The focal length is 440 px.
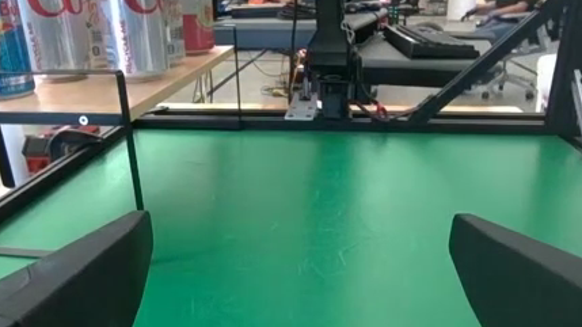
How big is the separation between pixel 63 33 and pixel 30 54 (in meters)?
0.040

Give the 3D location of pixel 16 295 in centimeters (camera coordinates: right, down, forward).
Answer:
(-4.0, 1.9, 6.2)

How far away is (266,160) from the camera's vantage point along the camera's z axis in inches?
24.78

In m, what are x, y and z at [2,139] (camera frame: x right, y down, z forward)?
(-1.553, -0.131, 2.249)

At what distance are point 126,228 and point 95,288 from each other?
1.8 cm

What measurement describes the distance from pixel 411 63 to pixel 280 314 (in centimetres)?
80.6

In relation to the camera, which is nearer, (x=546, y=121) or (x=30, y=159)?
(x=546, y=121)

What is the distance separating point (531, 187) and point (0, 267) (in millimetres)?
578

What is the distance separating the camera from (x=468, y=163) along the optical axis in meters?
0.611

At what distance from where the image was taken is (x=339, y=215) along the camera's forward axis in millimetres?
481

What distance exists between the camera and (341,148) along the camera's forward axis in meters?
0.672

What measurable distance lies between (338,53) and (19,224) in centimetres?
49.4

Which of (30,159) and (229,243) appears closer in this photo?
(229,243)

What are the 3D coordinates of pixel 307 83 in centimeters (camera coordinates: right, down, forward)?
(2.9, -14.6, 80.1)

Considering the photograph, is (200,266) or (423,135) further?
(423,135)

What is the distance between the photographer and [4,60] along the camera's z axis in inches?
15.01

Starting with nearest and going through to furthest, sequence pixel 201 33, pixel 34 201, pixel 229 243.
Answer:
pixel 229 243 < pixel 34 201 < pixel 201 33

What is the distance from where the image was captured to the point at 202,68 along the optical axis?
0.538 metres

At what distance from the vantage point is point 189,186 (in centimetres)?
55.4

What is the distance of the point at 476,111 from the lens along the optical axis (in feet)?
2.540

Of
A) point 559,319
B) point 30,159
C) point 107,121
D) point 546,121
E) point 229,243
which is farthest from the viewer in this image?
point 30,159

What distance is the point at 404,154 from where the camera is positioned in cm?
64.5

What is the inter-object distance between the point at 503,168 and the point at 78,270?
0.613 metres
